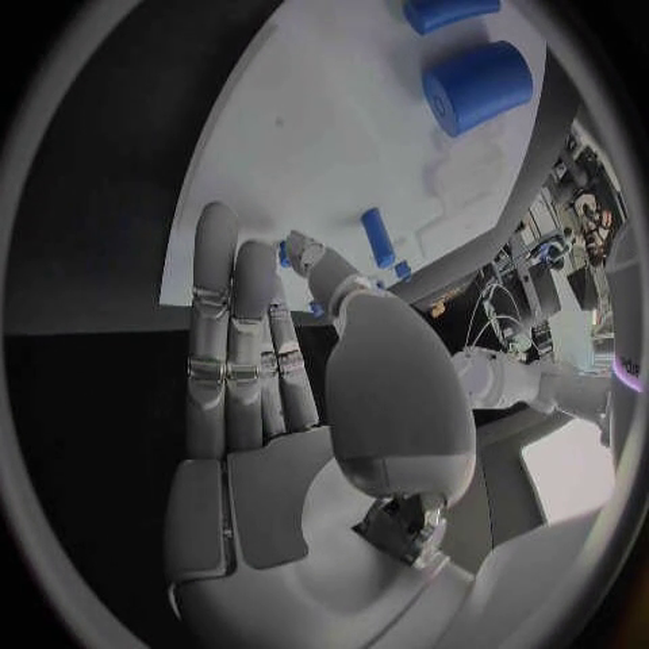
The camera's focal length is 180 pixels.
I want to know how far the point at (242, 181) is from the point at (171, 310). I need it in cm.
The distance is about 18.3 cm.
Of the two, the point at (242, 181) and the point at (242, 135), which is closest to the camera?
The point at (242, 135), I think.
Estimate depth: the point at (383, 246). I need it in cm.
12.7 cm or so.
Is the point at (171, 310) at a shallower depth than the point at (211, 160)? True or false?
false
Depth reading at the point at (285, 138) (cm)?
Its depth is about 8.0 cm.
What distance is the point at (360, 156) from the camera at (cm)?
Close to 10.2 cm.
